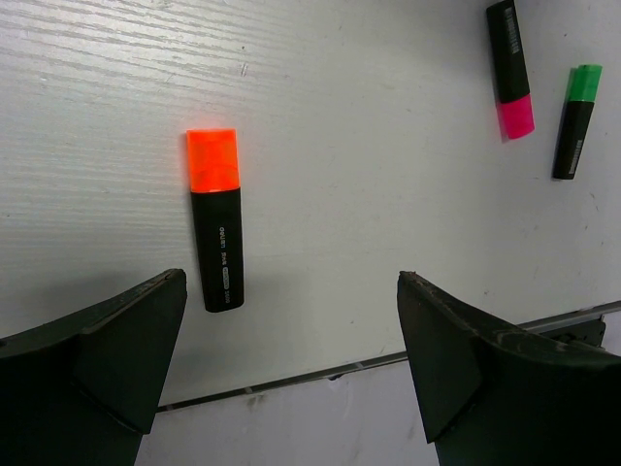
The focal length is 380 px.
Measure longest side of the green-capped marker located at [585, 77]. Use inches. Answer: 4.1 in end to end.
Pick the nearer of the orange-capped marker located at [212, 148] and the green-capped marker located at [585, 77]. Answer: That would be the orange-capped marker.
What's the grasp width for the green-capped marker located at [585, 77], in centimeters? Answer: Just about 2.3 cm.
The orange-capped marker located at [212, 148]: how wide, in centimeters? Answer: Somewhere near 2.5 cm.
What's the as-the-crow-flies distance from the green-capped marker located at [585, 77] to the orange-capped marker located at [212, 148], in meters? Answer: It's about 0.354 m.
